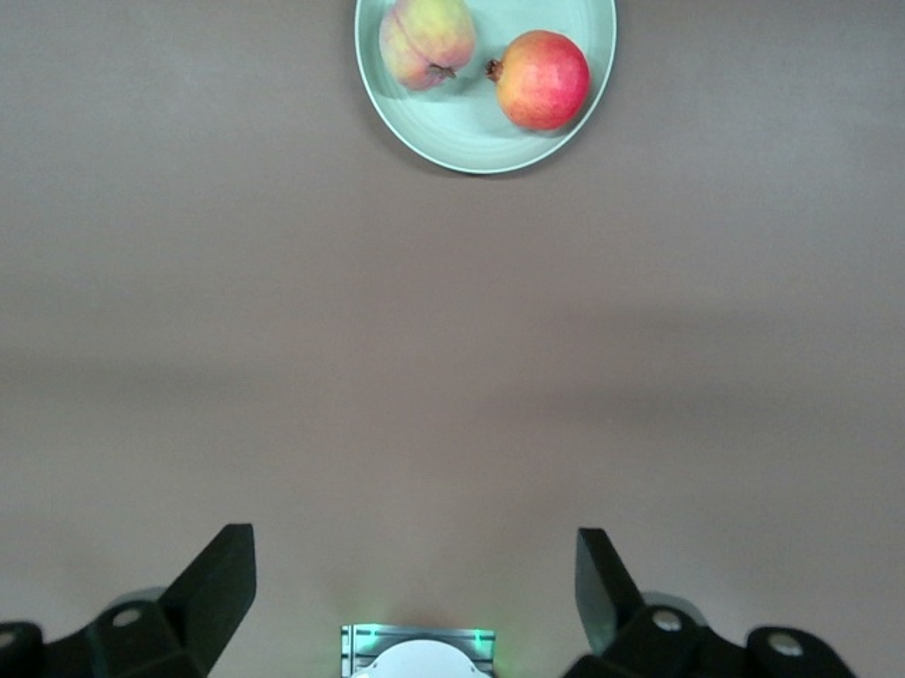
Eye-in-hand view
farther of the pale peach at (427,37) and the pale green plate at (467,141)	The pale green plate.
gripper opening for the round red fruit at (545,79)	3 in.
